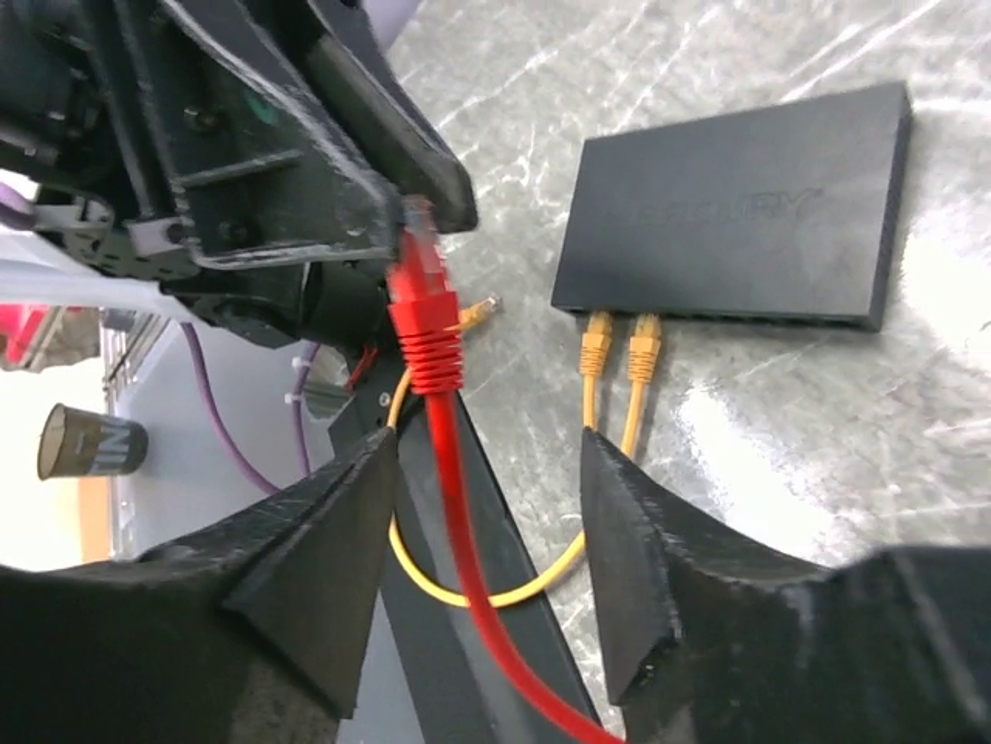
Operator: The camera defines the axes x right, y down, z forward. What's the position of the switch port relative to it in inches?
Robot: 4.1, -0.9, 10.6
